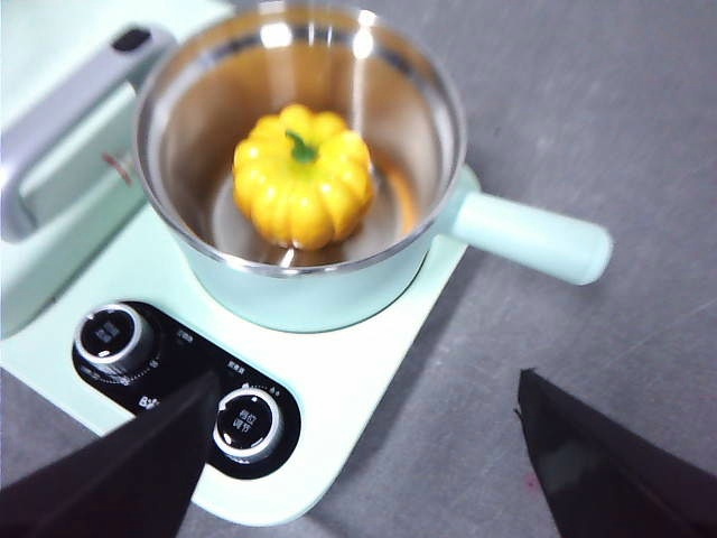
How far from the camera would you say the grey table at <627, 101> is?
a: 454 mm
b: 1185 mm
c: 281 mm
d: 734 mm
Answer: a
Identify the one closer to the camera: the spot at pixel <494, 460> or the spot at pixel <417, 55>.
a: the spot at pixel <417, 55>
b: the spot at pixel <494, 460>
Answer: a
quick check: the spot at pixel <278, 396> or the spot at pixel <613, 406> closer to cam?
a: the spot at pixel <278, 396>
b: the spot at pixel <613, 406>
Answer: a
